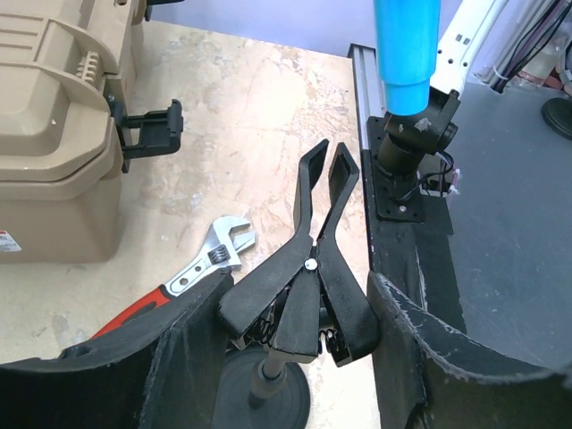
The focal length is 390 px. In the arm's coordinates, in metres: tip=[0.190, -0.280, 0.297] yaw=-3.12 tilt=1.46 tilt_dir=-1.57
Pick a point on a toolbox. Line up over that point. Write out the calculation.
Toolbox: pixel (37, 58)
Spot straight below the gripper: (300, 280)
Offset right in the image ≈ -0.186 m
Offset up in the image ≈ 0.182 m
Image right, in the arm's axes = (cos(yaw), sin(yaw)) = (cos(-3.12), sin(-3.12)) = (-1.000, -0.022)
Image up, in the arm's axes = (-sin(yaw), cos(yaw)) = (0.022, -1.000)
Move = offset right × image right + offset up × image up = -0.186 × (-1.000, -0.022) + 0.182 × (0.022, -1.000) = (0.190, -0.178) m
Goal = tip + move = (0.190, -0.280) + (0.190, -0.178) = (0.380, -0.458) m
Length of the move = √(0.190² + (-0.178)²) = 0.260 m
Lined up before the move (within 0.02 m)? 0.260 ≥ 0.02, so no
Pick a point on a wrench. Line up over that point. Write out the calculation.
Wrench: pixel (222, 248)
Spot straight below the gripper: (300, 280)
Offset right in the image ≈ -0.060 m
Offset up in the image ≈ 0.163 m
Image right, in the arm's axes = (cos(yaw), sin(yaw)) = (cos(-3.12), sin(-3.12)) = (-1.000, -0.022)
Image up, in the arm's axes = (-sin(yaw), cos(yaw)) = (0.022, -1.000)
Move = offset right × image right + offset up × image up = -0.060 × (-1.000, -0.022) + 0.163 × (0.022, -1.000) = (0.064, -0.162) m
Goal = tip + move = (0.190, -0.280) + (0.064, -0.162) = (0.254, -0.442) m
Length of the move = √(0.064² + (-0.162)²) = 0.174 m
Lined up before the move (within 0.02 m)? 0.174 ≥ 0.02, so no
